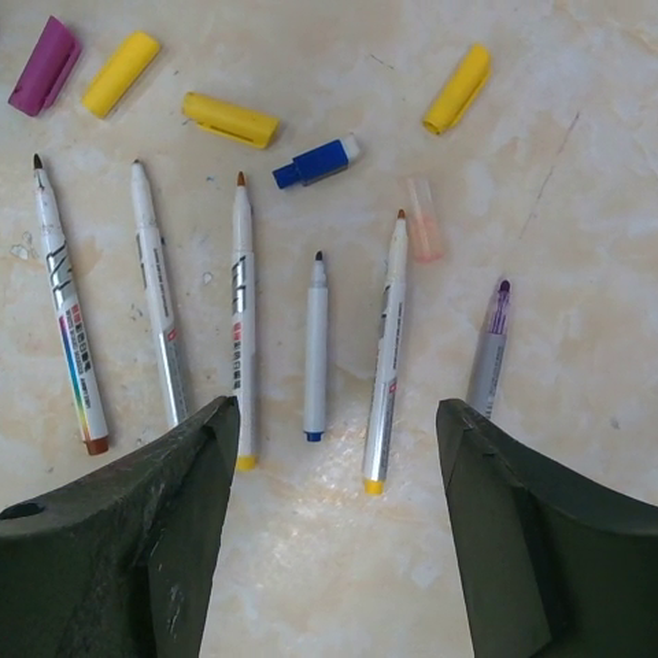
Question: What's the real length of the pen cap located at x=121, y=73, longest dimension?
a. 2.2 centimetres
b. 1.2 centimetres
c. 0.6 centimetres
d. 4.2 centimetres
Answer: d. 4.2 centimetres

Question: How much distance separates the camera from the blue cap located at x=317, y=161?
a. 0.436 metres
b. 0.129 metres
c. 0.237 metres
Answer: c. 0.237 metres

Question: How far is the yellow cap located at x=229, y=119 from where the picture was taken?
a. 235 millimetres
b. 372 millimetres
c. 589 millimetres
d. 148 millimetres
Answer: a. 235 millimetres

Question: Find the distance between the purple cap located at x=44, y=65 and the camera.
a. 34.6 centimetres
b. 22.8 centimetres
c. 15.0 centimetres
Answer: b. 22.8 centimetres

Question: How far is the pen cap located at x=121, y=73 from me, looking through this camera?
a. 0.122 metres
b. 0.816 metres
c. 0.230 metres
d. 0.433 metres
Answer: c. 0.230 metres

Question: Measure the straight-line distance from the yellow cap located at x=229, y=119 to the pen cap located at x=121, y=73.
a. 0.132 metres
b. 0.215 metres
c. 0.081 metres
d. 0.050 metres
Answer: d. 0.050 metres

